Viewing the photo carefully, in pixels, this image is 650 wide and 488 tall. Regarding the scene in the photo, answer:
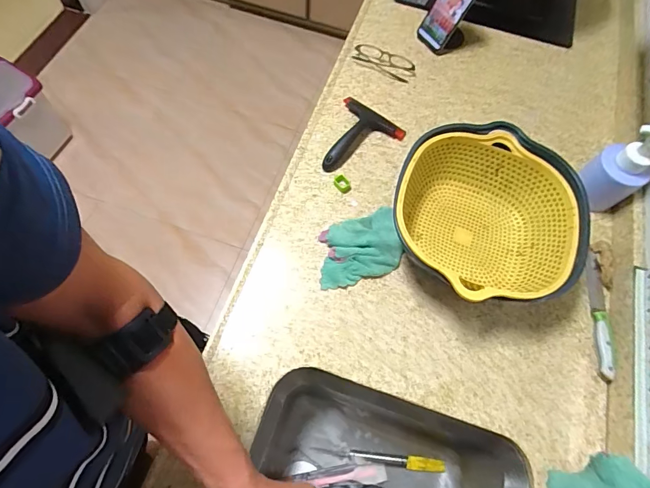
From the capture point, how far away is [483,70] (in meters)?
0.82

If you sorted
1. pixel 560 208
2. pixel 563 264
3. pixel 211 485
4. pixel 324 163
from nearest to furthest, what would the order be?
pixel 211 485 < pixel 563 264 < pixel 560 208 < pixel 324 163

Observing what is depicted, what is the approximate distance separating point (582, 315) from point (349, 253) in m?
0.39

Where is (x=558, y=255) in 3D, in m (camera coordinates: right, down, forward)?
(0.340, 0.017, 0.564)

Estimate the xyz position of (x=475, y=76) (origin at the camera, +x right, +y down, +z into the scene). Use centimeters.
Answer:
(31.4, -34.9, 80.9)

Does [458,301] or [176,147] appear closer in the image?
[458,301]

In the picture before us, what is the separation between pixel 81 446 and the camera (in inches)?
11.26

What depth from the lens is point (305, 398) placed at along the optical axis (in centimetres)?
71.9

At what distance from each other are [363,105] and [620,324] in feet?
1.88

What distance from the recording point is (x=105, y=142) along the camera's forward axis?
1.54 meters

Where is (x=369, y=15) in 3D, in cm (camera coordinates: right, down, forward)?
(10.0, -51.1, 86.8)

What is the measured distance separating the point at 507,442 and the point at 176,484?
0.45 m

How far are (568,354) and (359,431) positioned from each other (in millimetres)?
385

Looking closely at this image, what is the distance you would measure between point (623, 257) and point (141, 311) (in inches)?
28.60

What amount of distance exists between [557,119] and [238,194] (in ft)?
3.71

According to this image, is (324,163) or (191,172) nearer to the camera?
(324,163)

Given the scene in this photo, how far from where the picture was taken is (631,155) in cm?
61.1

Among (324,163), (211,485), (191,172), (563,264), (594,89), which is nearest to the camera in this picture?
(211,485)

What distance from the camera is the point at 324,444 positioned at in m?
0.72

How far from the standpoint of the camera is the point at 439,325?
603 mm

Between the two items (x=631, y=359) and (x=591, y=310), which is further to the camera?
(x=591, y=310)

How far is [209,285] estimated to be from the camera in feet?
4.41

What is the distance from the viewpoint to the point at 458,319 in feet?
1.99
